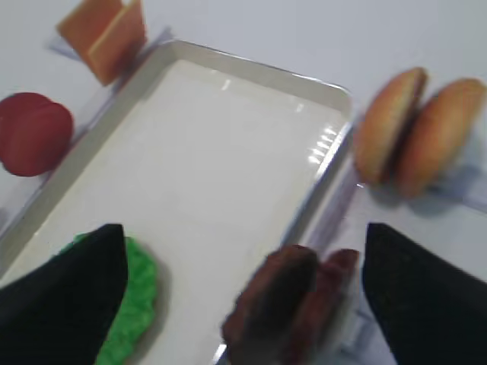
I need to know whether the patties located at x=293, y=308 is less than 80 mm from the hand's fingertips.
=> no
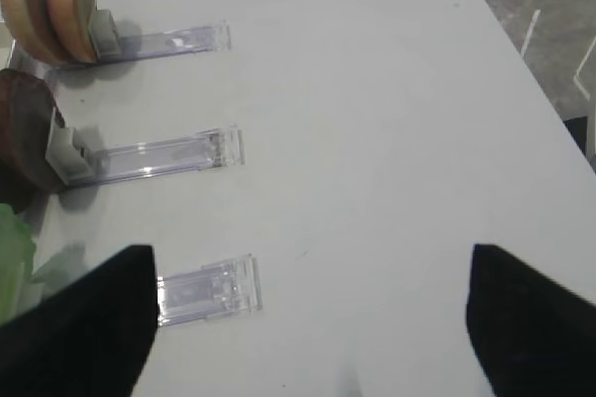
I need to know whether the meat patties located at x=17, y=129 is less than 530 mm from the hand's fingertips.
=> yes
